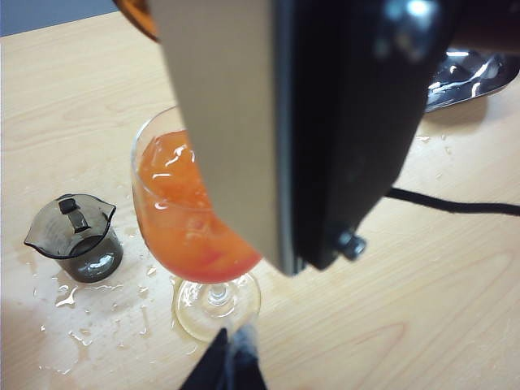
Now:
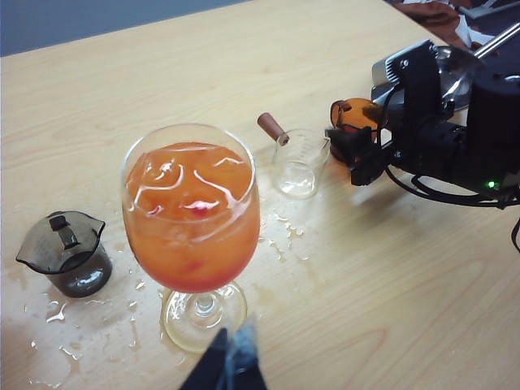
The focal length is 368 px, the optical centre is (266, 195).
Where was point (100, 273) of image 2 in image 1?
[111, 257]
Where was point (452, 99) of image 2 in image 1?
[478, 83]
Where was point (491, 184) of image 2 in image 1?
moved
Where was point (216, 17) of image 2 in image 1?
out of view
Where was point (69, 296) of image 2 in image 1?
[79, 280]
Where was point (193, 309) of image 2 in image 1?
[206, 297]
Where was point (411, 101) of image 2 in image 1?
moved
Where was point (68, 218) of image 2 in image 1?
[78, 202]
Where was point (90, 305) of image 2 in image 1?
[101, 291]
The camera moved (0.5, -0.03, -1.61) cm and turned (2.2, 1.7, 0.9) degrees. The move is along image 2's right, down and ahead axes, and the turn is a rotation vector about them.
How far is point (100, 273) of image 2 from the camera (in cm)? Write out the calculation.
In image 1: (111, 257)
Lens distortion: small
With the camera's turn undone = (111, 257) rotated by (-2.2, -1.7, -0.9) degrees = (98, 275)
Parallax in x = 98 − 100 = -2 px, too small to triangulate
Estimated depth ≈ 33.6 cm
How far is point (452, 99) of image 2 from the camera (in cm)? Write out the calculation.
In image 1: (478, 83)
Lens distortion: small
With the camera's turn undone = (478, 83) rotated by (-2.2, -1.7, -0.9) degrees = (460, 97)
Parallax in x = 460 − 452 = 8 px, too small to triangulate
Estimated depth ≈ 53.6 cm
